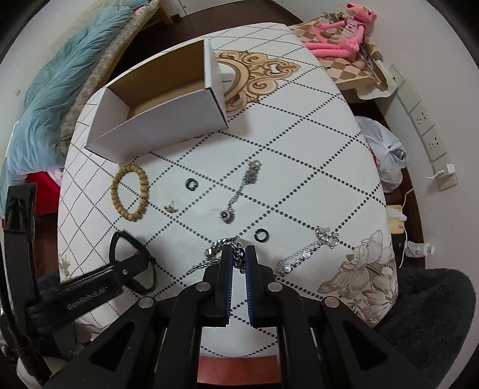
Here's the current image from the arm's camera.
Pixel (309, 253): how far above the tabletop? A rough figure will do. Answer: ~0 mm
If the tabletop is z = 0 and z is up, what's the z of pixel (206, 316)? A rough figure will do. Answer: ~111 mm
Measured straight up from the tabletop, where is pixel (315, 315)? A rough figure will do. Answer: ~105 mm
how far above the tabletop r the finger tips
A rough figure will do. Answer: ~45 mm
